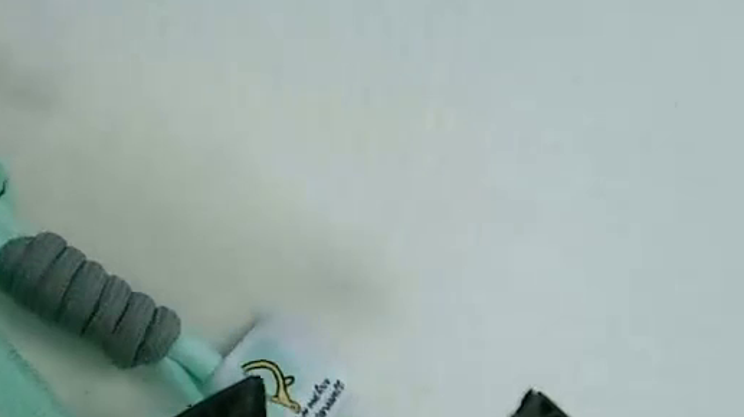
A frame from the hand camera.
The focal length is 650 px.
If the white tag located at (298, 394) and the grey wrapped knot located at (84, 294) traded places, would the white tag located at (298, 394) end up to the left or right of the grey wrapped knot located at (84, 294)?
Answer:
Left
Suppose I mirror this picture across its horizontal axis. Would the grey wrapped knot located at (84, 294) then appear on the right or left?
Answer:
Left
